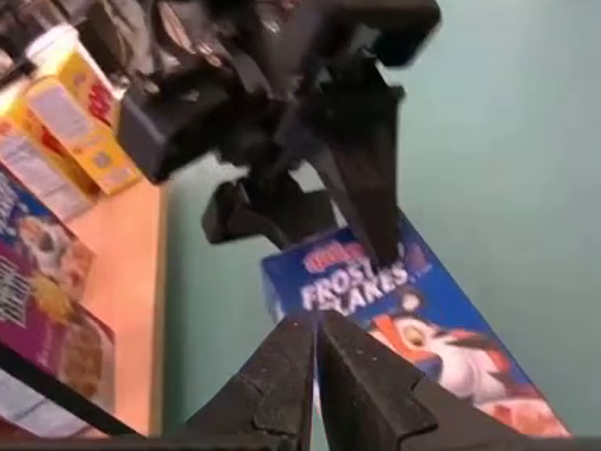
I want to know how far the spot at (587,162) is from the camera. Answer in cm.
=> 31.0
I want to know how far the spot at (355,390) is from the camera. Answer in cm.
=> 7.4
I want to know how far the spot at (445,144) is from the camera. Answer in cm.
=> 38.3
